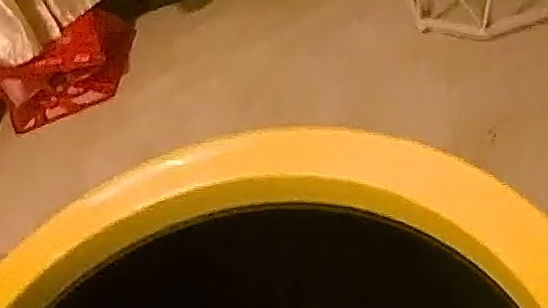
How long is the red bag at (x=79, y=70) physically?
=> My estimate is 0.38 metres.
